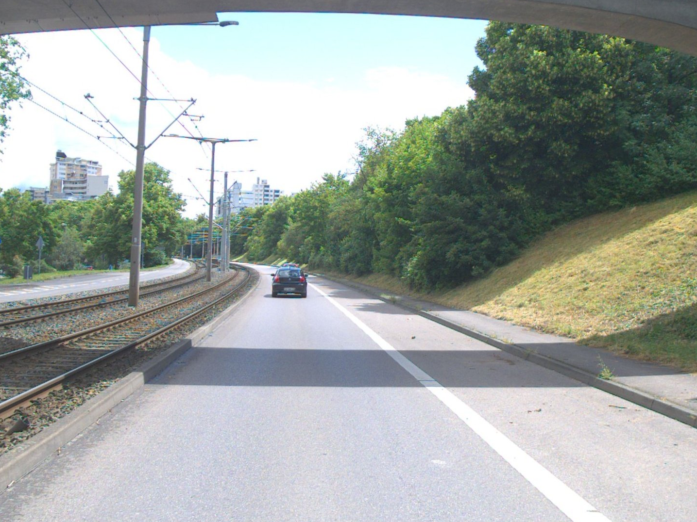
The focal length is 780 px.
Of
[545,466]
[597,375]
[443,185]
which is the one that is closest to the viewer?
[545,466]

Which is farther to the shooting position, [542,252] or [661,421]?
[542,252]

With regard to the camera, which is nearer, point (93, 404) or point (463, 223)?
point (93, 404)

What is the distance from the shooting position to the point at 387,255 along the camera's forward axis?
51566mm

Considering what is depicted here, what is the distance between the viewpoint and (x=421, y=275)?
123 ft

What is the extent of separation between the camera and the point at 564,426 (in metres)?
8.03

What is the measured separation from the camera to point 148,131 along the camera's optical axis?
1102 inches

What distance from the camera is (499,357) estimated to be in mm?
14599

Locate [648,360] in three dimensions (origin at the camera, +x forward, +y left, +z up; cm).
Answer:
(1297, -490, -155)

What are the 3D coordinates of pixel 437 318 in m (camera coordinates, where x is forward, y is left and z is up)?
(23.86, -2.69, -1.68)

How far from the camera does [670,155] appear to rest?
2991cm

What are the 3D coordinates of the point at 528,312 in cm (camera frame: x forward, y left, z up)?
(2274, -519, -141)

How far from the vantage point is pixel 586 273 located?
2393cm

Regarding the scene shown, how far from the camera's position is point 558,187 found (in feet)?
106

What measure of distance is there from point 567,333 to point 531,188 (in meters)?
15.9

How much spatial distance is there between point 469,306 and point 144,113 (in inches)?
521

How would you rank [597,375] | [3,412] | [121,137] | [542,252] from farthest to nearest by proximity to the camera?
[542,252], [121,137], [597,375], [3,412]

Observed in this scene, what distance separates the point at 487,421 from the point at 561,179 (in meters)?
24.8

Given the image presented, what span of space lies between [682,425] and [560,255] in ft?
65.4

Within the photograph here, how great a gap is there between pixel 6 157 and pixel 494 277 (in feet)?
62.2

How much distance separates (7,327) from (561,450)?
1463cm

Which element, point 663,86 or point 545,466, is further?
point 663,86

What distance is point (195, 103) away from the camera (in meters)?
28.1
